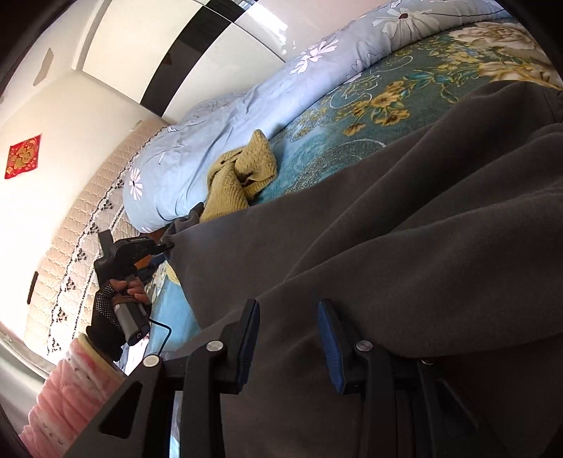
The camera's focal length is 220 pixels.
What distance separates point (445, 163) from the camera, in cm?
9.2

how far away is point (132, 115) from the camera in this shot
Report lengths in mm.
1254

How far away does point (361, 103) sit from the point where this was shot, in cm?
24.6

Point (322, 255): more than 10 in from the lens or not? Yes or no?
no

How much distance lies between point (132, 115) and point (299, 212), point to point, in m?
2.042

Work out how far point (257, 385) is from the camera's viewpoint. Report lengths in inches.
4.7

